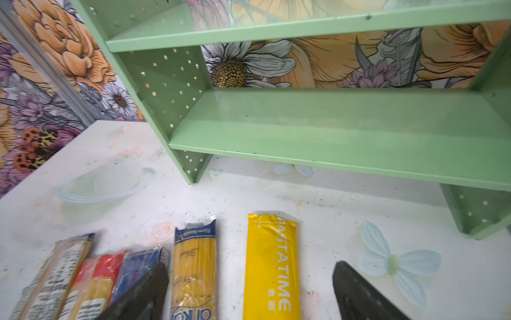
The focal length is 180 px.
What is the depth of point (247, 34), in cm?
15.9
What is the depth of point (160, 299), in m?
0.084
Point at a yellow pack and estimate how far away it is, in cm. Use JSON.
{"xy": [272, 284], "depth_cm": 24.3}
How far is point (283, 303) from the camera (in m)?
0.229
